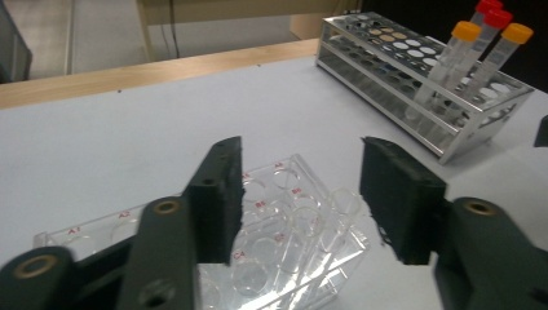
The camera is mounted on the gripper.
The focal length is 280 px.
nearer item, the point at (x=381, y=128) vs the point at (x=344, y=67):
The point at (x=381, y=128).
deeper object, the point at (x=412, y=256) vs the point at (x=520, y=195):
The point at (x=520, y=195).
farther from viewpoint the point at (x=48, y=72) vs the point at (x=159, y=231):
The point at (x=48, y=72).
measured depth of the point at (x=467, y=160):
12.5 inches.
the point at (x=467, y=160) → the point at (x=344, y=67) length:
7.9 inches.
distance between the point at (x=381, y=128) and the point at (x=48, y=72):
77.2 inches.
